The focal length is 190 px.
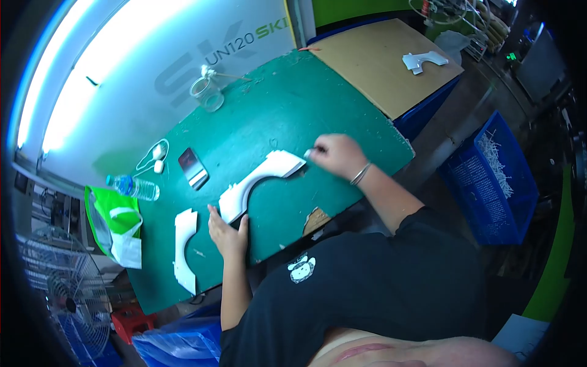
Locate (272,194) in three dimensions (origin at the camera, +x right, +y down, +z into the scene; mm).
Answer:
(-69, 39, 488)

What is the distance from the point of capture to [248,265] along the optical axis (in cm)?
45.3

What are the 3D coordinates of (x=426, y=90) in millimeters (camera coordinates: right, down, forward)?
(444, -312, 492)

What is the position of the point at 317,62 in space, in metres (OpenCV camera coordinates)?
(0.067, -0.425, 0.586)

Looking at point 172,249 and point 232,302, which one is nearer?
point 232,302

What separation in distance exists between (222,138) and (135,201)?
1.598 ft

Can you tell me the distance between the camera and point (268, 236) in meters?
0.462

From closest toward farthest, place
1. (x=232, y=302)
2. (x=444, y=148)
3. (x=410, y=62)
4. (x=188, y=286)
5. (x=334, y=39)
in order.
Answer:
(x=232, y=302) < (x=188, y=286) < (x=410, y=62) < (x=334, y=39) < (x=444, y=148)

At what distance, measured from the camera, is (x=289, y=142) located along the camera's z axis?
1.699 ft

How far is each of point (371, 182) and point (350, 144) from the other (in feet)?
0.301

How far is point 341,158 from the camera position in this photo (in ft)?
1.228

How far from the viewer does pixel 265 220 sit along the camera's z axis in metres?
0.474

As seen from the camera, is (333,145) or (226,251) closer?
(333,145)

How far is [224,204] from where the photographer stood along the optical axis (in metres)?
0.474

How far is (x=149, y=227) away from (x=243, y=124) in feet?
1.714

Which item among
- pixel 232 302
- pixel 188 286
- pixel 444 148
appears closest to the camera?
pixel 232 302

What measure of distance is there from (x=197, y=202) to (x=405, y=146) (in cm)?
63.5

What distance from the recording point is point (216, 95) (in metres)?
0.584

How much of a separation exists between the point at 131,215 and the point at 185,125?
1.354ft

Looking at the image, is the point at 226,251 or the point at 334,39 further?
the point at 334,39

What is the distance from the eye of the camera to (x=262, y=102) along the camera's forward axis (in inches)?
22.62

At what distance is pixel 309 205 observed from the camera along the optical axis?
472 millimetres

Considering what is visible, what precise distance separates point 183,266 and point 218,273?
0.406 feet
